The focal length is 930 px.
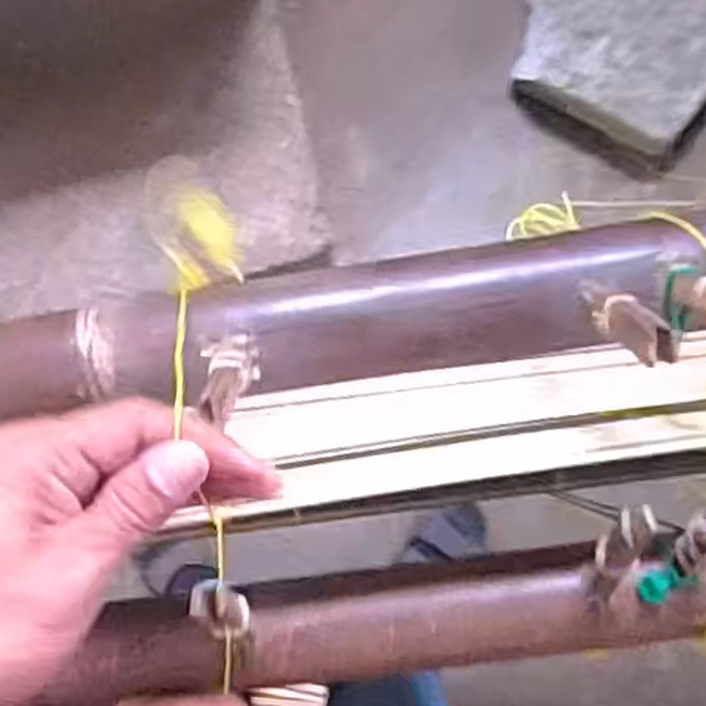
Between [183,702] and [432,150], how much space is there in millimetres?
990

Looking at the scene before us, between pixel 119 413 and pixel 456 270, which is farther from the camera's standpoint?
pixel 456 270

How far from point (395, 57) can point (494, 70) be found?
128 mm

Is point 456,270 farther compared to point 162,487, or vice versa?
point 456,270

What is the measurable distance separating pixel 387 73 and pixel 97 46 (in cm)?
37.9

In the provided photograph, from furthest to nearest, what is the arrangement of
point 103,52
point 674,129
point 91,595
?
point 674,129 → point 103,52 → point 91,595

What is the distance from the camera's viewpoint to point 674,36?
117.4 cm

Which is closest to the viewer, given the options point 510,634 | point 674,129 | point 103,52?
point 510,634

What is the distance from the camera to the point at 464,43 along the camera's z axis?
4.118ft

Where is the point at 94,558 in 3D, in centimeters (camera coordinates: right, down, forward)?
(-7.9, 6.3, 27.6)

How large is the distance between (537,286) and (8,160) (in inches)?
32.41

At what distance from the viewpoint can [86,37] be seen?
1052mm

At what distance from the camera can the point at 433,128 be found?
49.65 inches

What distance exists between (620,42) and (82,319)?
0.951 meters

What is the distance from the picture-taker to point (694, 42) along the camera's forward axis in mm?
1175

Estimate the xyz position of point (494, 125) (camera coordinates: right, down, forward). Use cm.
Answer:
(17.9, -28.6, 125.4)

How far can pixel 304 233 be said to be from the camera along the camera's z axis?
1038mm

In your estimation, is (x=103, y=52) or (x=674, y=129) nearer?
(x=103, y=52)

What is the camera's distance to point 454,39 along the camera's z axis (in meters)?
1.256

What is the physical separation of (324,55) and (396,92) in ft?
0.340

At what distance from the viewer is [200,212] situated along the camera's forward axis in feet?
1.446

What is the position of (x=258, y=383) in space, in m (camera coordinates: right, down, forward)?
(-0.042, 0.014, 0.408)

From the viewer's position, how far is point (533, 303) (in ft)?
1.325
